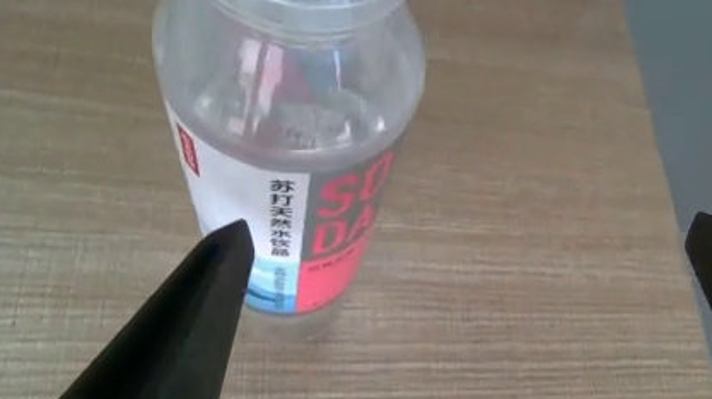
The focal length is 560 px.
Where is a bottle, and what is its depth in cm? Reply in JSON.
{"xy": [285, 38], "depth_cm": 9.4}
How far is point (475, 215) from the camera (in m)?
0.29
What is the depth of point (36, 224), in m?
0.24
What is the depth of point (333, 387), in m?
0.24
